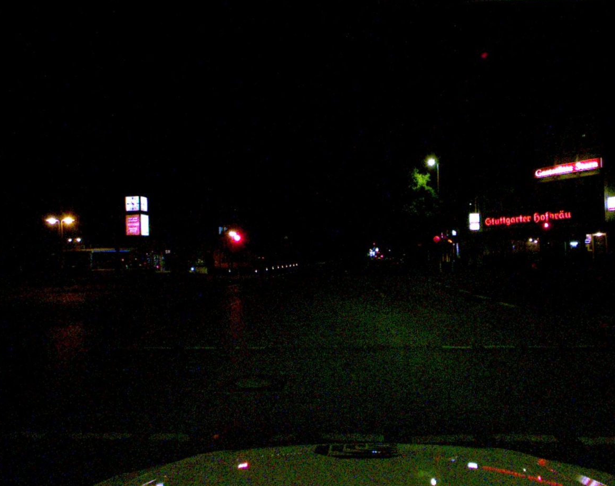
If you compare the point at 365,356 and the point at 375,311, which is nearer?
the point at 365,356

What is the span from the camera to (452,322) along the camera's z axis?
11.0 m

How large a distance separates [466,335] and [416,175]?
29.4 metres

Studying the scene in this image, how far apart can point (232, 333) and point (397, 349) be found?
363 cm

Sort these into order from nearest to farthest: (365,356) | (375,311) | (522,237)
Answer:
(365,356) < (375,311) < (522,237)

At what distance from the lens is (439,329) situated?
33.0 feet

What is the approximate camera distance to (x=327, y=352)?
25.6 ft

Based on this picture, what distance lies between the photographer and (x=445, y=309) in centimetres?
1356

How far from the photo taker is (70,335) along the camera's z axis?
10.9m

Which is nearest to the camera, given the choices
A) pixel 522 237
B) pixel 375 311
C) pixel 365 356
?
pixel 365 356

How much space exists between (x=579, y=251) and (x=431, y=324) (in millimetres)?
29666

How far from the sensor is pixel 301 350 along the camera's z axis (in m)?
8.09

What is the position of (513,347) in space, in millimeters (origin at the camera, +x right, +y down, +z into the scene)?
(3287, 1640, 7900)

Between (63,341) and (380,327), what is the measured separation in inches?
241

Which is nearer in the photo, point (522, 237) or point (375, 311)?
point (375, 311)

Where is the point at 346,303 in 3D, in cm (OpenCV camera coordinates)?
(121, 186, 1601)

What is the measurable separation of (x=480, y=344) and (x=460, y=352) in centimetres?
78

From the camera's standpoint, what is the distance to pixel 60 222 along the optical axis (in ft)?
99.8

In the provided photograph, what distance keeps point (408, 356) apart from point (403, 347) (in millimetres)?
829

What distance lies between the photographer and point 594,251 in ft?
116

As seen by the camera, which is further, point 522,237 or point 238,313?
point 522,237

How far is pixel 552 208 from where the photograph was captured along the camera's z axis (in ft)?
114

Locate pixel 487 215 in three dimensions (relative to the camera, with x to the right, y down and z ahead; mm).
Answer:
(14136, -2182, 39278)
